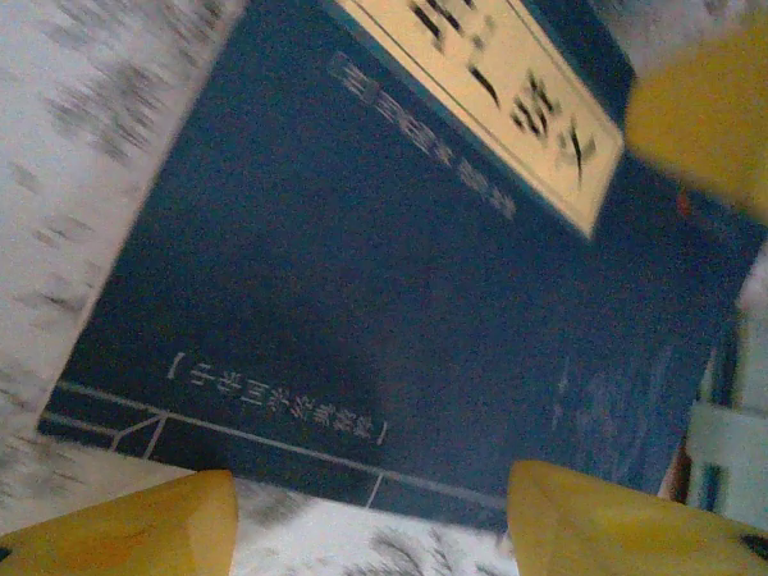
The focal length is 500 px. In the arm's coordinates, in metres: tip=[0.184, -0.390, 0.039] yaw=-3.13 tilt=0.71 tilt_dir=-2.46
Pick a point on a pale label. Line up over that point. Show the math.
Pale label: at (488, 90)
Spot straight below the gripper: (326, 464)
Gap right in the picture ≈ 0.035 m
Gap up in the picture ≈ 0.082 m
Picture right, in the arm's axes = (cos(yaw), sin(yaw)) = (cos(-3.13), sin(-3.13)) = (-1.000, -0.012)
Picture up, in the arm's axes = (-sin(yaw), cos(yaw)) = (0.012, -1.000)
Move = gap right × picture right + gap up × picture up = 0.035 × (-1.000, -0.012) + 0.082 × (0.012, -1.000) = (-0.034, -0.082) m
New position = tip + move = (0.184, -0.390) + (-0.034, -0.082) = (0.150, -0.472) m
Distance to move = √((-0.034)² + (-0.082)²) = 0.089 m
Lined up before moving (within 0.02 m)? 0.089 ≥ 0.02, so no
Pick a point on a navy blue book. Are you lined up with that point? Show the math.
Navy blue book: at (371, 282)
Spot straight below the gripper: (326, 464)
Gap right in the picture ≈ 0.008 m
Gap up in the picture ≈ 0.039 m
Picture right, in the arm's axes = (cos(yaw), sin(yaw)) = (cos(-3.13), sin(-3.13)) = (-1.000, -0.012)
Picture up, in the arm's axes = (-sin(yaw), cos(yaw)) = (0.012, -1.000)
Move = gap right × picture right + gap up × picture up = 0.008 × (-1.000, -0.012) + 0.039 × (0.012, -1.000) = (-0.008, -0.039) m
New position = tip + move = (0.184, -0.390) + (-0.008, -0.039) = (0.176, -0.429) m
Distance to move = √((-0.008)² + (-0.039)²) = 0.040 m
Lined up (within 0.02 m)? 0.040 ≥ 0.02, so no
